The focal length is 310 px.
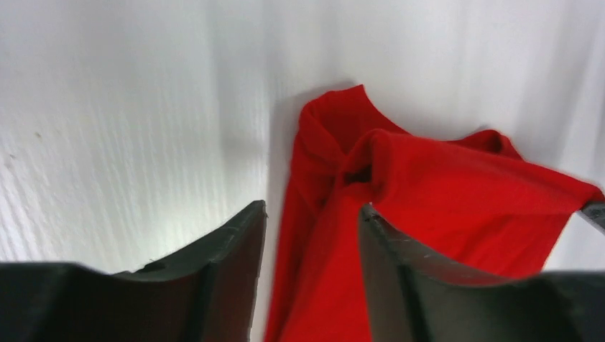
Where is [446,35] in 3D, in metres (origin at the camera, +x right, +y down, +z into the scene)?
(0.107, -0.101, 0.227)

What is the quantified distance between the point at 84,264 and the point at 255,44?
152mm

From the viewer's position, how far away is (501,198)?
0.682ft

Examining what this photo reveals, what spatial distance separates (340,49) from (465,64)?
116mm

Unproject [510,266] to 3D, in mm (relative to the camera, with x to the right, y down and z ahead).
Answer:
(204, 94, 298)

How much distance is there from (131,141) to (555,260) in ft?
1.702

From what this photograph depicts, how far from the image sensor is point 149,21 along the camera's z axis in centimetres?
14.9

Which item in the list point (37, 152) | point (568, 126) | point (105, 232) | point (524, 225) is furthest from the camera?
point (568, 126)

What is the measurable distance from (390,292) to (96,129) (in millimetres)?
153

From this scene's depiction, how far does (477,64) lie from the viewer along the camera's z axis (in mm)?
248

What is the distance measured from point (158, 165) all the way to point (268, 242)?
0.087 metres

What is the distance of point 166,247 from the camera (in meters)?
0.184

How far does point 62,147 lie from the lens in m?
0.149

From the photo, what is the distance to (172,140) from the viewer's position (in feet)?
0.556

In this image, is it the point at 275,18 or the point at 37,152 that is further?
the point at 275,18

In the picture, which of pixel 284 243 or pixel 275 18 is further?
pixel 284 243

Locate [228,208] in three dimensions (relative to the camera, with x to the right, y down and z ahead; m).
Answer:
(-0.046, 0.023, 0.194)

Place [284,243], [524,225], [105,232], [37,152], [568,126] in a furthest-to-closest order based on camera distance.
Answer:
[568,126], [524,225], [284,243], [105,232], [37,152]

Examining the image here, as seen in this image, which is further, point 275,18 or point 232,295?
point 275,18

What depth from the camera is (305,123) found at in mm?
190

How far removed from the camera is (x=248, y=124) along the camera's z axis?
0.604 feet

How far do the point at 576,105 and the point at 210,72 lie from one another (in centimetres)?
38.6

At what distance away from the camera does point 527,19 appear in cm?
25.9
